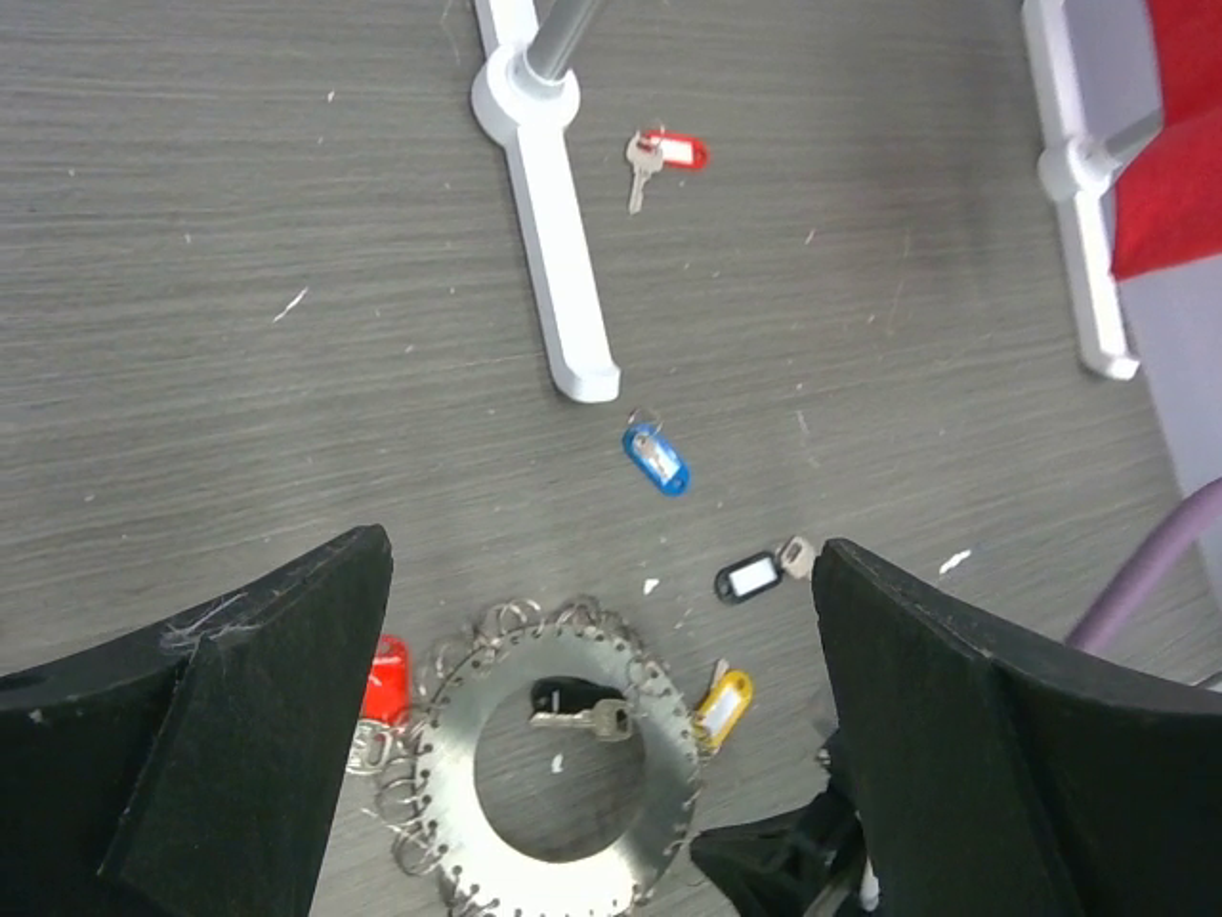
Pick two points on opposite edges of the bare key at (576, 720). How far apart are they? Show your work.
Physical size: about 5.6 cm
Edge pixels: (529, 720), (631, 720)
Size in pixels = 631 - 529 = 102 px
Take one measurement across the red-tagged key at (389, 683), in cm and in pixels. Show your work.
Physical size: about 4.0 cm
Edge pixels: (382, 723), (398, 639)
Size in pixels = sqrt((398 - 382)^2 + (723 - 639)^2) = 86 px
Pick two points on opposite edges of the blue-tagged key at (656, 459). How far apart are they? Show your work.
Physical size: about 5.2 cm
Edge pixels: (631, 417), (677, 495)
Size in pixels = sqrt((677 - 631)^2 + (495 - 417)^2) = 91 px
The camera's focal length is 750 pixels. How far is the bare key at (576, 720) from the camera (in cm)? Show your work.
Depth = focal length * physical size / size in pixels = 750 * 5.6 / 102 = 41.2 cm
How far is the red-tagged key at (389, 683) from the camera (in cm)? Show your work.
Depth = focal length * physical size / size in pixels = 750 * 4.0 / 86 = 34.9 cm
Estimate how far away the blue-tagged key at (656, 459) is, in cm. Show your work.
Depth = focal length * physical size / size in pixels = 750 * 5.2 / 91 = 42.9 cm
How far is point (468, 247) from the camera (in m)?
0.42
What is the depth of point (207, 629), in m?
0.09
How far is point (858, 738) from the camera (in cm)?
12.3
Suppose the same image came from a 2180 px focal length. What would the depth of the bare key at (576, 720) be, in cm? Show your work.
Depth = focal length * physical size / size in pixels = 2180 * 5.6 / 102 = 119.7 cm
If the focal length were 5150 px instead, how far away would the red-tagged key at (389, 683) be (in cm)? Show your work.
Depth = focal length * physical size / size in pixels = 5150 * 4.0 / 86 = 239.5 cm
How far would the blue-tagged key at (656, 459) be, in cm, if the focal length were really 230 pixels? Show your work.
Depth = focal length * physical size / size in pixels = 230 * 5.2 / 91 = 13.1 cm
